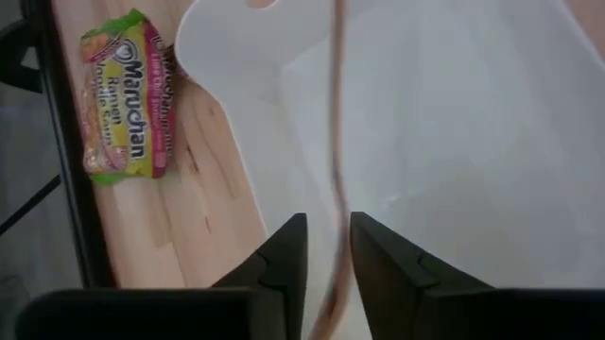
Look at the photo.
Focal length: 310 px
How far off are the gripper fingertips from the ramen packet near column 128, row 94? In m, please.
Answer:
About 0.218 m.
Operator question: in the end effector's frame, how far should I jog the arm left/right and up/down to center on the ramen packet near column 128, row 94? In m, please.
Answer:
0.152 m left, then 0.031 m up.
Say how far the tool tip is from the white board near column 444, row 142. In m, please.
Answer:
Approximately 0.094 m.
